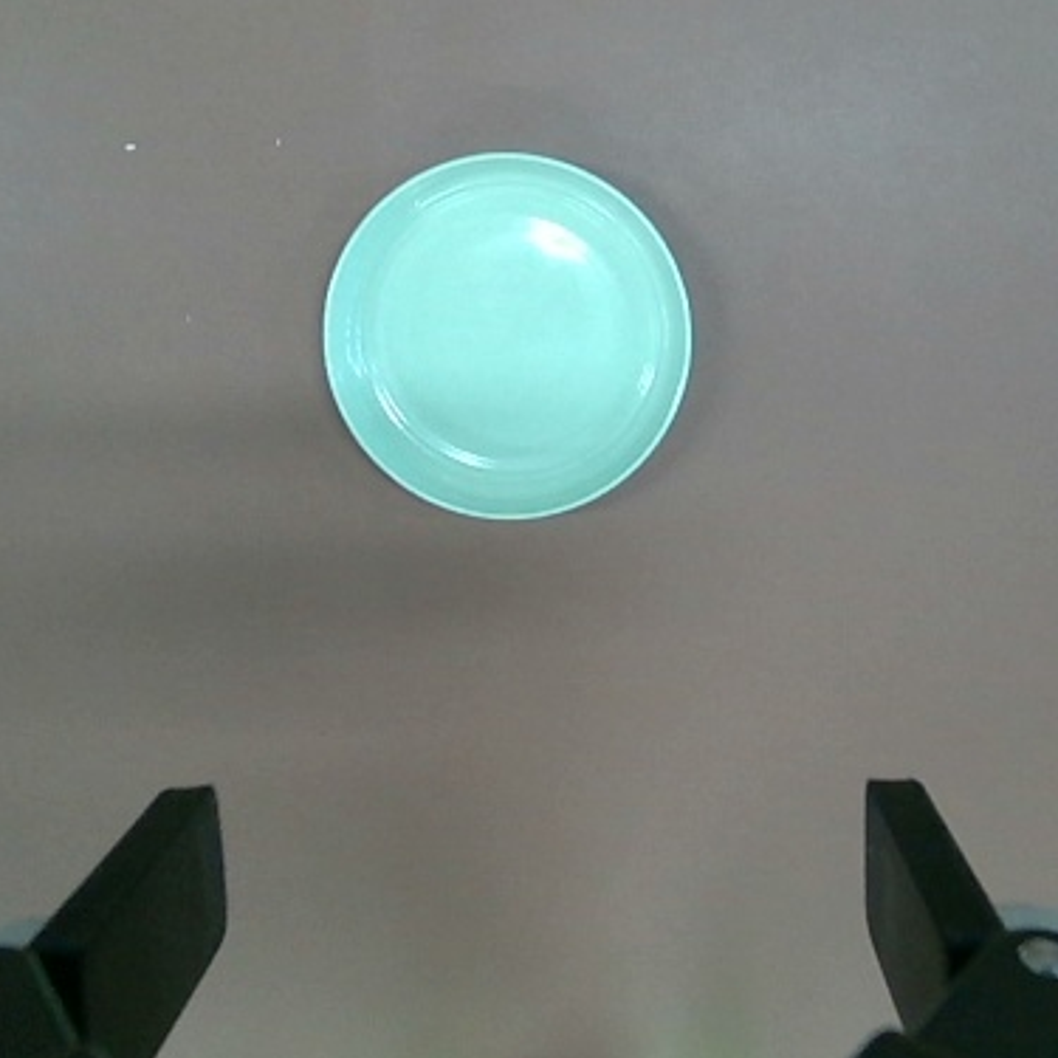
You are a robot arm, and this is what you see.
Determine whether the pale green plate near x=506, y=331 is narrower than 5.5 in.
Answer: no
